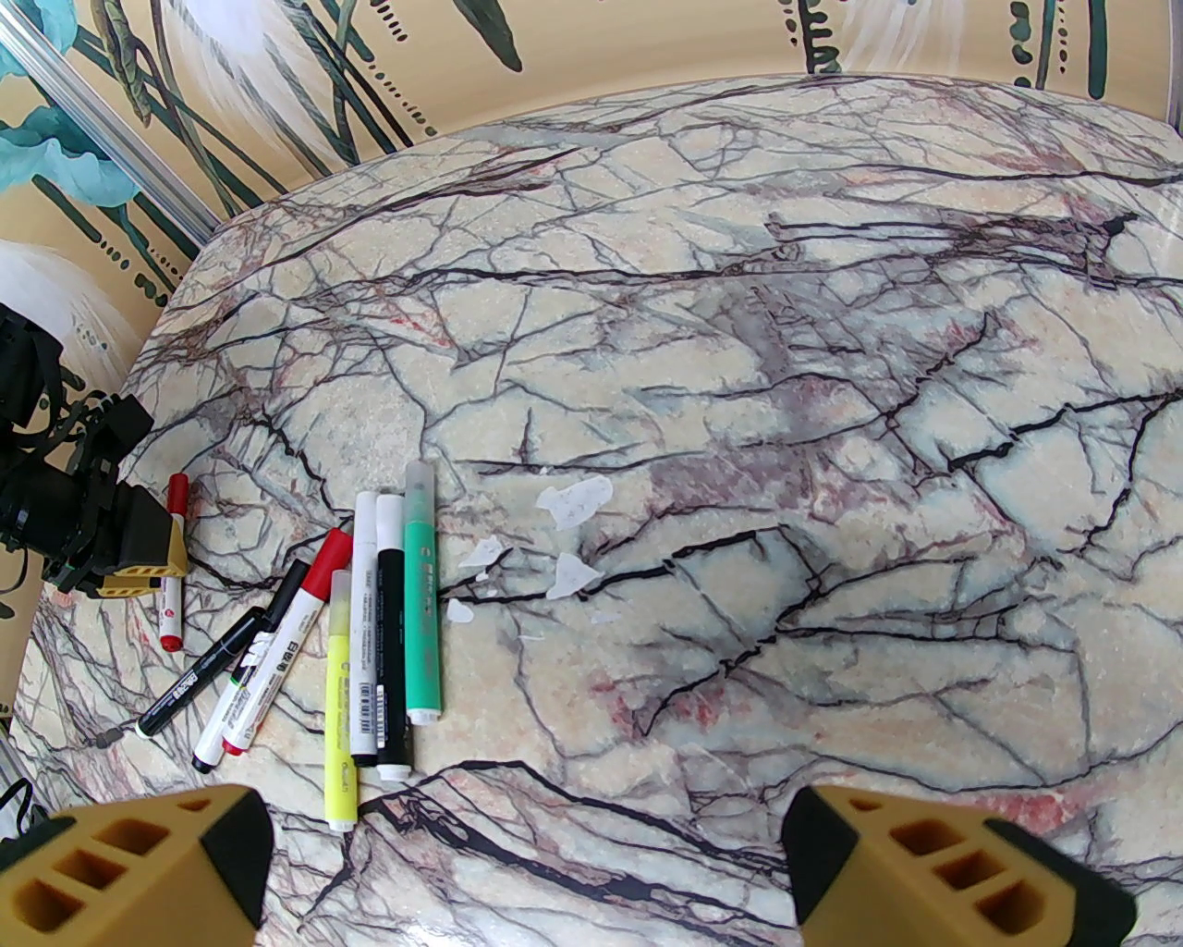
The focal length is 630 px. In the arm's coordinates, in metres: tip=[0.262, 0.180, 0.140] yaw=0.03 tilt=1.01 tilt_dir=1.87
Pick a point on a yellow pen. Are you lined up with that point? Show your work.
Yellow pen: at (338, 764)
Spot straight below the gripper: (694, 774)
Gap right in the image ≈ -0.159 m
Gap up in the image ≈ 0.003 m
Image right, in the arm's axes = (cos(yaw), sin(yaw)) = (cos(0.03), sin(0.03)) = (1.000, 0.030)
Image up, in the arm's axes = (-sin(yaw), cos(yaw)) = (-0.030, 1.000)
Move = gap right × image right + gap up × image up = -0.159 × (1.000, 0.030) + 0.003 × (-0.030, 1.000) = (-0.159, -0.002) m
New position = tip + move = (0.262, 0.180) + (-0.159, -0.002) = (0.103, 0.178) m
Length of the move = √((-0.159)² + (-0.002)²) = 0.159 m
Lined up (within 0.02 m)? 0.159 ≥ 0.02, so no
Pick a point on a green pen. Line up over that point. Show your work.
Green pen: at (420, 620)
Spot straight below the gripper: (694, 774)
Gap right in the image ≈ -0.117 m
Gap up in the image ≈ 0.073 m
Image right, in the arm's axes = (cos(yaw), sin(yaw)) = (cos(0.03), sin(0.03)) = (1.000, 0.030)
Image up, in the arm's axes = (-sin(yaw), cos(yaw)) = (-0.030, 1.000)
Move = gap right × image right + gap up × image up = -0.117 × (1.000, 0.030) + 0.073 × (-0.030, 1.000) = (-0.119, 0.069) m
New position = tip + move = (0.262, 0.180) + (-0.119, 0.069) = (0.143, 0.249) m
Length of the move = √((-0.119)² + 0.069²) = 0.138 m
Lined up before moving (within 0.02 m)? 0.138 ≥ 0.02, so no
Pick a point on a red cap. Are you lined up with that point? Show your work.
Red cap: at (335, 554)
Spot straight below the gripper: (694, 774)
Gap right in the image ≈ -0.175 m
Gap up in the image ≈ 0.112 m
Image right, in the arm's axes = (cos(yaw), sin(yaw)) = (cos(0.03), sin(0.03)) = (1.000, 0.030)
Image up, in the arm's axes = (-sin(yaw), cos(yaw)) = (-0.030, 1.000)
Move = gap right × image right + gap up × image up = -0.175 × (1.000, 0.030) + 0.112 × (-0.030, 1.000) = (-0.178, 0.107) m
New position = tip + move = (0.262, 0.180) + (-0.178, 0.107) = (0.084, 0.287) m
Length of the move = √((-0.178)² + 0.107²) = 0.208 m
Lined up (within 0.02 m)? 0.208 ≥ 0.02, so no
